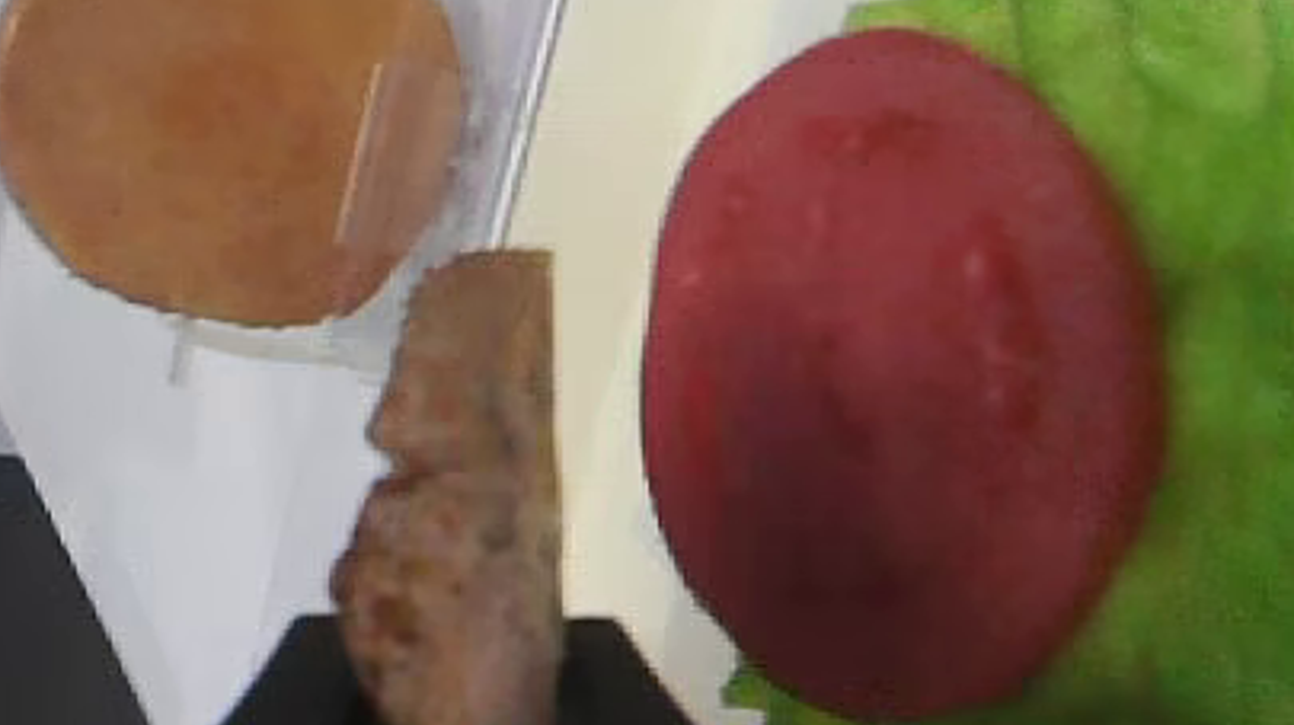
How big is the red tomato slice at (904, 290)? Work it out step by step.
Real size ≈ 7.9 cm
Edges: (904, 33), (904, 717)
Size in the image = 717 - 33 = 684 px
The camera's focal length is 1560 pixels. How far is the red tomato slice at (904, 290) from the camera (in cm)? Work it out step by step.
Distance = focal length * real size / size in the image = 1560 * 7.9 / 684 = 18.0 cm
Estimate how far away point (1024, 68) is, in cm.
17.5
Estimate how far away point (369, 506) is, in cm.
11.2
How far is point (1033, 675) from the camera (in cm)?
16.9
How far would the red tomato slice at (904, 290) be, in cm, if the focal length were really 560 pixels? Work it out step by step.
Distance = focal length * real size / size in the image = 560 * 7.9 / 684 = 6.5 cm
